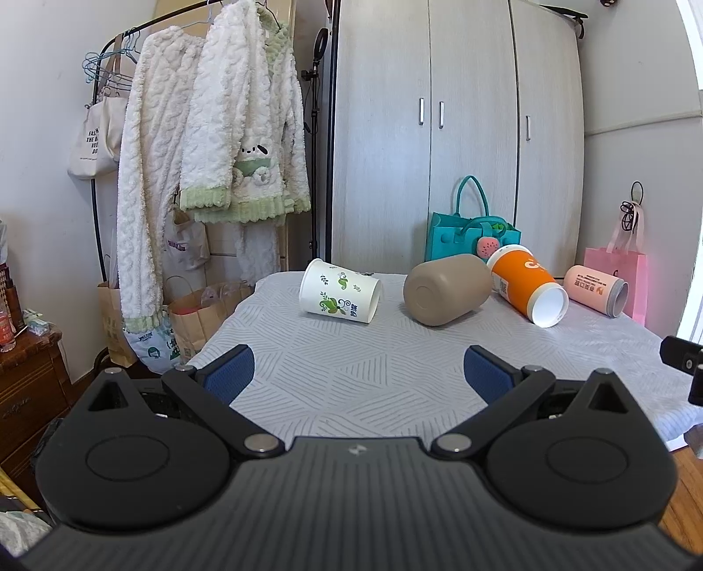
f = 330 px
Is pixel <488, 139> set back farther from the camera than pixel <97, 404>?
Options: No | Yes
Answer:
Yes
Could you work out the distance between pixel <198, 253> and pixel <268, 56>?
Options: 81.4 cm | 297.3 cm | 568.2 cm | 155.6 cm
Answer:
81.4 cm
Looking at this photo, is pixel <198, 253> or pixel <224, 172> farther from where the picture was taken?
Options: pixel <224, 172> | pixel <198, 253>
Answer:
pixel <198, 253>
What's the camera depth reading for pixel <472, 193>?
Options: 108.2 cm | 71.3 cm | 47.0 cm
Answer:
108.2 cm
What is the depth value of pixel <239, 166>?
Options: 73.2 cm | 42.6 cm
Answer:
73.2 cm
